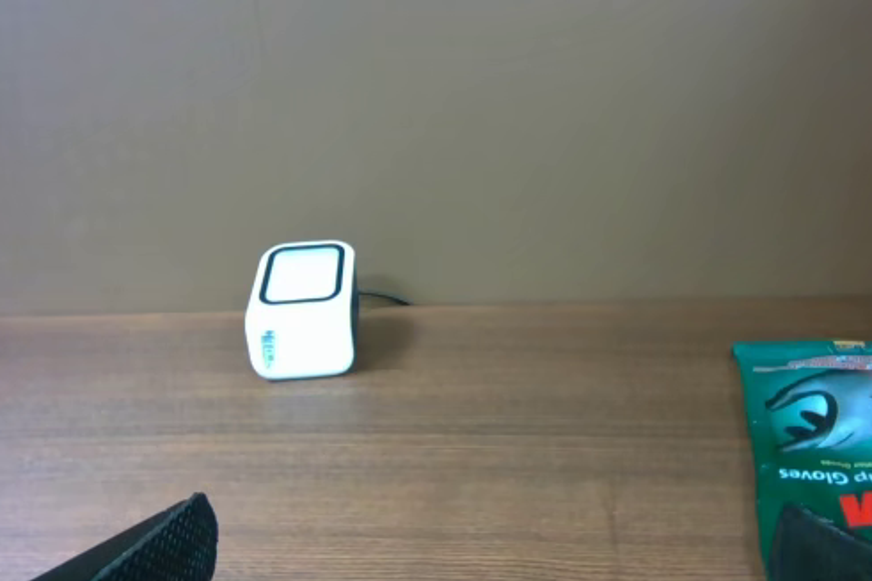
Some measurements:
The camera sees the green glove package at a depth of 0.37m.
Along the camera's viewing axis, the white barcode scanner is 0.51m out.
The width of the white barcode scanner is 0.09m.
